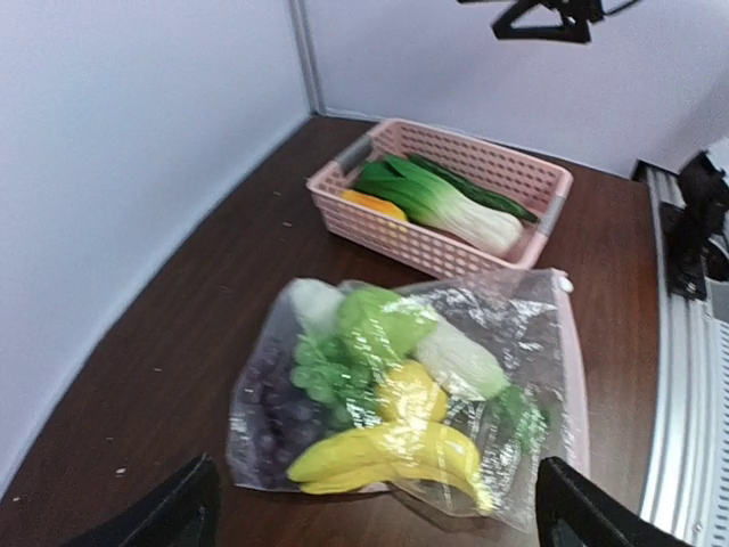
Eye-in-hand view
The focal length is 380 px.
[INFO] the spot at column 322, row 130 camera range: 74 centimetres
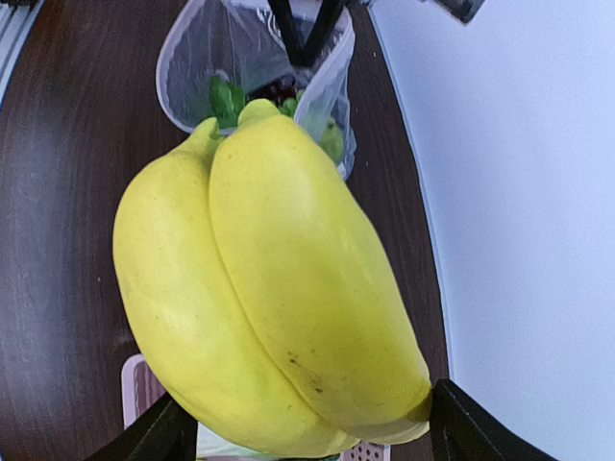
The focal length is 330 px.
[INFO] the spot at column 501, row 382 camera range: 48 centimetres
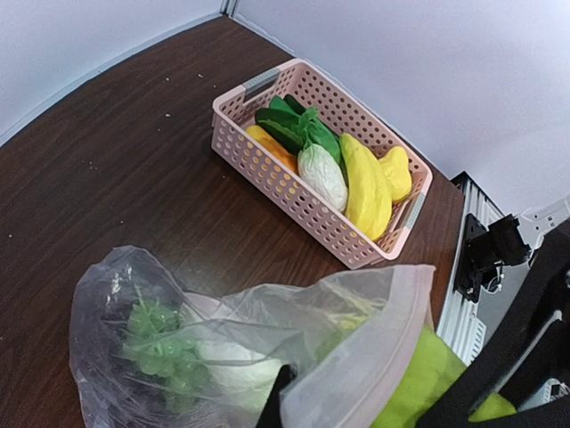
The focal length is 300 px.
[INFO] the spot at column 293, row 188 camera range: 36 centimetres
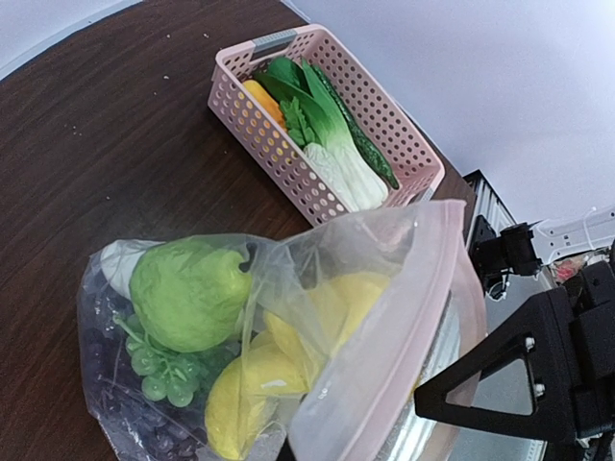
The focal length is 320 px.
[INFO] the spot at column 473, row 85 camera range: 53 centimetres
